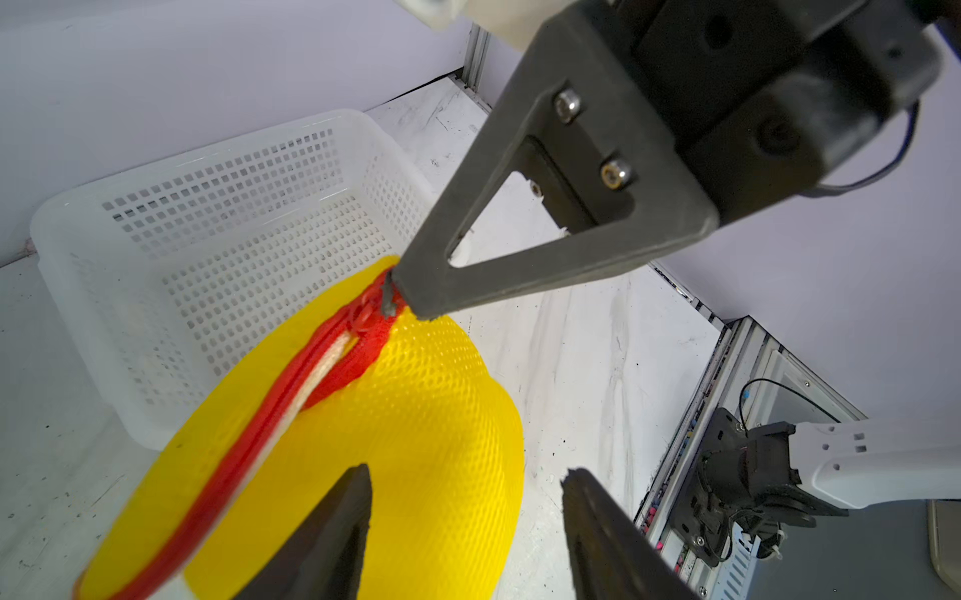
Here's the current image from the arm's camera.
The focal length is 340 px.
**Question:** Relative to the gripper's current aim, how far over and up or down is the white perforated plastic basket at 218,156? Use mm. Tell me briefly.
**Answer:** Move the gripper 285 millimetres left and 48 millimetres up.

**Question:** How far is the white perforated plastic basket at 218,156 from me, looking through this camera? Use mm. Tell me briefly.
**Answer:** Approximately 380 millimetres.

